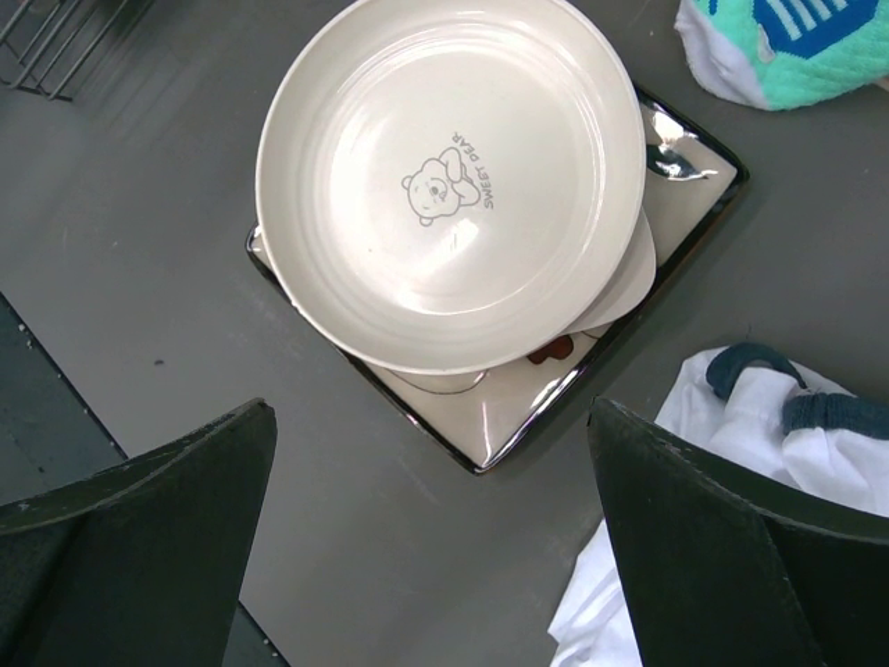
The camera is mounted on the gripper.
(1) If only the right half of the picture were blacked out, would the white cloth at <841, 466> be mostly blacked out too?
[A] no [B] yes
Solution: B
(2) Should a rope on the teal sock at <767, 54> be pulled rightwards to centre it in the frame?
[A] no [B] yes
Solution: A
(3) If the camera turned toward the teal sock at <767, 54> and badly overshot, from which edge of the view would the teal sock at <767, 54> leave, left or right?
[A] left [B] right
Solution: A
